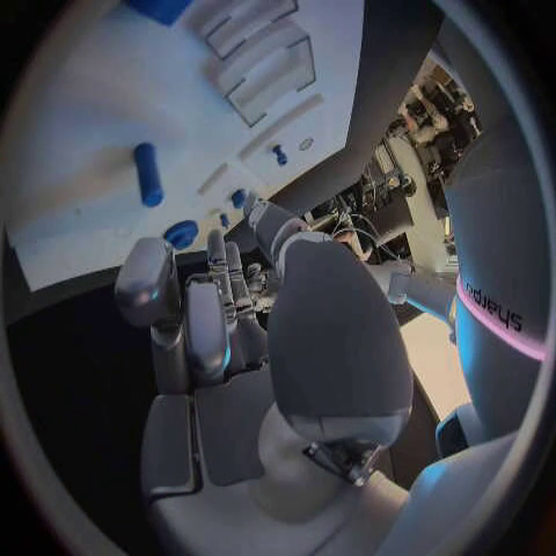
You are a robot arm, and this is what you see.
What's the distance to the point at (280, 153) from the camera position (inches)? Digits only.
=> 6.8
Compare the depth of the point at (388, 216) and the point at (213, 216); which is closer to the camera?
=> point at (213, 216)
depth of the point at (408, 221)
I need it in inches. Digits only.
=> 45.6
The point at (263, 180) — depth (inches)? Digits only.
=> 9.5
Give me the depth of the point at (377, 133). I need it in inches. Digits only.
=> 9.7
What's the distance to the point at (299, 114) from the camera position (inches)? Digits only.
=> 5.4
